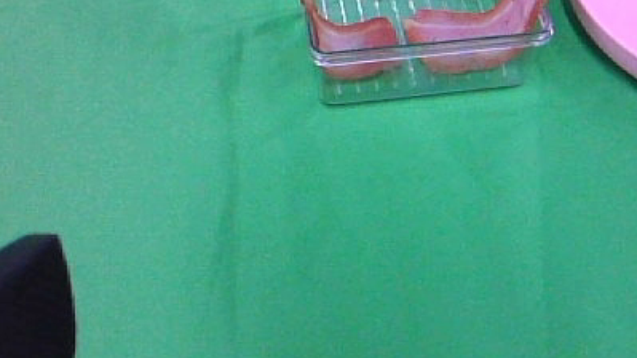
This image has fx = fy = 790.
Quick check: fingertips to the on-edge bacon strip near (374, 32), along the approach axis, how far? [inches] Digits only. 12.5
